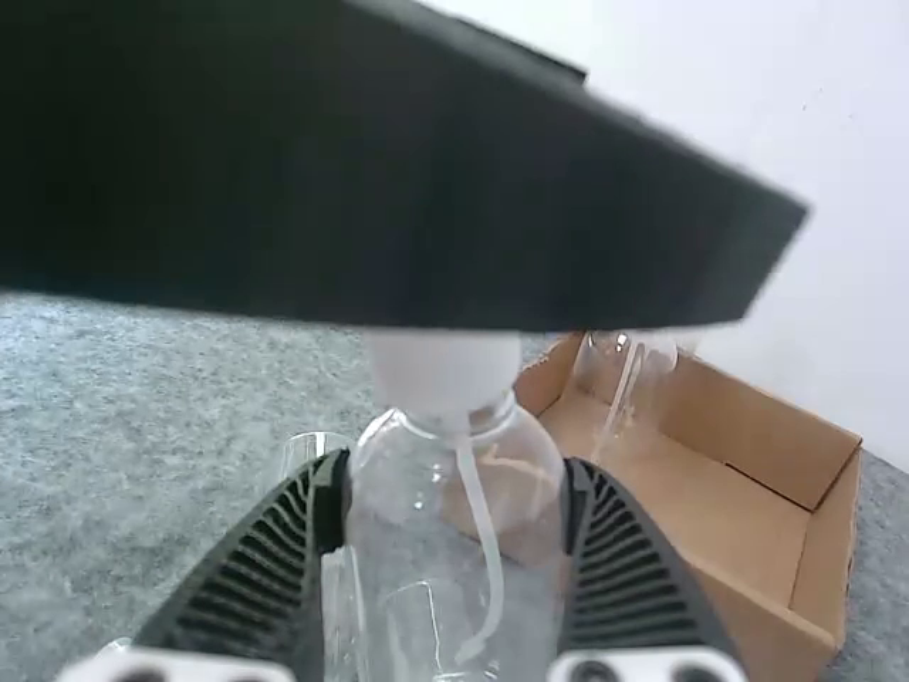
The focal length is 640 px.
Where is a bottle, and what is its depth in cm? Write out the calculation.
Location: (459, 560)
Opposite edges: (351, 506), (560, 506)
Size in pixels = 560 - 351 = 209 px
True size ~ 3.9 cm
Distance = focal length * true size / size in pixels = 640 * 3.9 / 209 = 11.9 cm
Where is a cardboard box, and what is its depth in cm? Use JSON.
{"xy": [746, 479], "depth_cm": 36.9}
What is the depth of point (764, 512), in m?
0.35
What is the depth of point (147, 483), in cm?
27.2
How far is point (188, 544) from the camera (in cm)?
25.2
